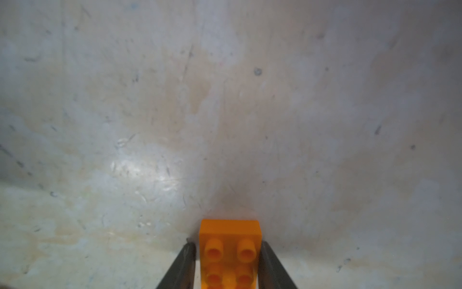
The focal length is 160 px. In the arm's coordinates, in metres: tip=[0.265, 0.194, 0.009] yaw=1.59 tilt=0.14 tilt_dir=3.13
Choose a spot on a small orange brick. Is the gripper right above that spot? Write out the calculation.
Small orange brick: at (230, 250)
Spot straight below the gripper: (228, 246)
Gap right in the picture ~ 0.000 m
Gap up in the picture ~ 0.010 m (measured in the arm's xy plane; from this camera angle, the point appears below the landing spot)
Picture right, in the arm's axes = (cos(yaw), sin(yaw)) = (cos(1.59), sin(1.59)) = (-0.019, 1.000)
Picture up, in the arm's axes = (-sin(yaw), cos(yaw)) = (-1.000, -0.019)
Move = gap right * picture right + gap up * picture up = 0.000 * (-0.019, 1.000) + 0.010 * (-1.000, -0.019) = (-0.010, 0.000) m
New position = tip + move = (0.265, 0.194) + (-0.010, 0.000) = (0.255, 0.194) m
Distance to move = sqrt((-0.010)**2 + 0.000**2) = 0.010 m
Lined up (within 0.02 m)? 0.010 < 0.02, so yes
